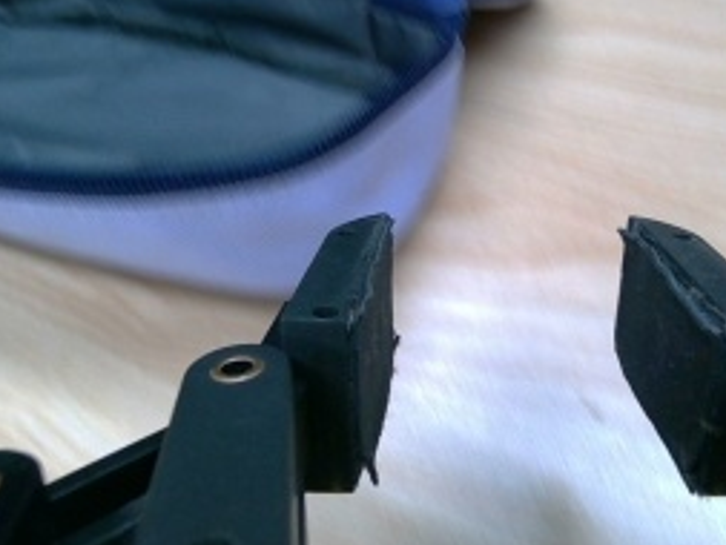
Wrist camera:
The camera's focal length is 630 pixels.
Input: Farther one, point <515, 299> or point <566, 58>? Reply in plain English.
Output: The more distant is point <566, 58>.
